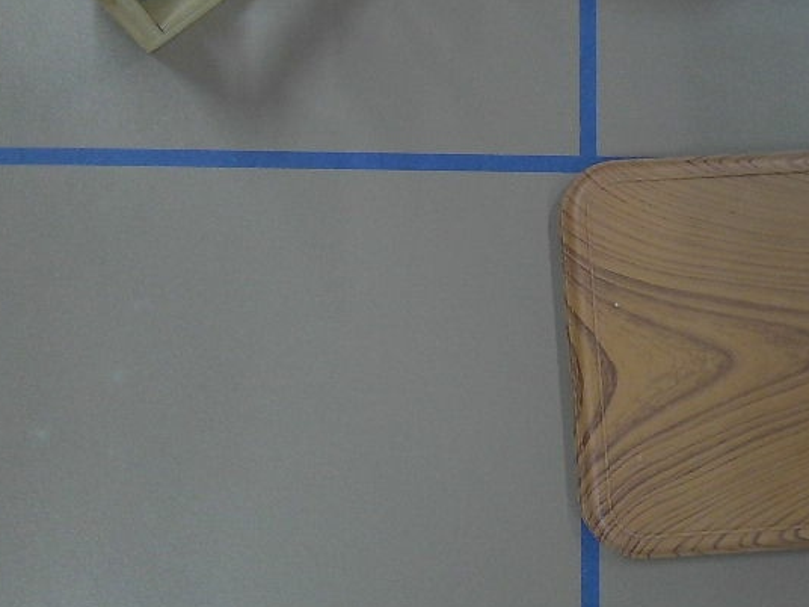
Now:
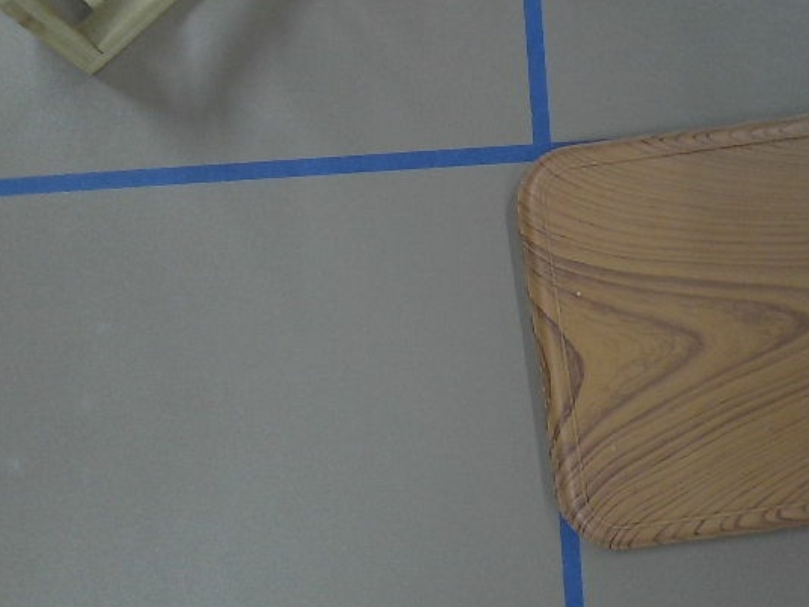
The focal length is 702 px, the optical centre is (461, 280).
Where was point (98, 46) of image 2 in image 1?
[161, 25]
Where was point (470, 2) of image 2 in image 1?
[527, 13]
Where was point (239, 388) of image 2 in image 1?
[273, 373]
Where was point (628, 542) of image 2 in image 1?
[649, 552]
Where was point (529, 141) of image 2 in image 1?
[575, 152]
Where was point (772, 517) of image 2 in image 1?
[789, 536]
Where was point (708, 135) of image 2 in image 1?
[751, 160]
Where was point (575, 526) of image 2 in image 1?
[597, 533]
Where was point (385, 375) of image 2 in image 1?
[419, 370]
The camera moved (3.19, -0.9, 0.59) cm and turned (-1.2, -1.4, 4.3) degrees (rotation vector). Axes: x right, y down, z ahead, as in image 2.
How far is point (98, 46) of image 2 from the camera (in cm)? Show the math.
In image 1: (161, 25)
Lens distortion: small
Corrected for the turn = (161, 25) rotated by (1.2, 1.4, -4.3) degrees = (160, 34)
Shift in x = 160 - 98 = 62 px
Pixels from centre = 160 - 461 = -301 px
Depth = (focal length * move right - pixels from centre * move ahead) / shift = (702 * 3.19 - (-301) * 0.59) / 62 = (2239.38 - (-177.59)) / 62 = 2416.97 / 62 = 39.0 cm
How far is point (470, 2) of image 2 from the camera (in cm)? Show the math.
In image 1: (527, 13)
Lens distortion: small
Corrected for the turn = (527, 13) rotated by (1.2, 1.4, -4.3) degrees = (524, -9)
Shift in x = 524 - 470 = 54 px
Pixels from centre = 524 - 461 = 63 px
Depth = (focal length * move right - pixels from centre * move ahead) / shift = (702 * 3.19 - 63 * 0.59) / 54 = (2239.38 - 37.17) / 54 = 2202.21 / 54 = 40.8 cm
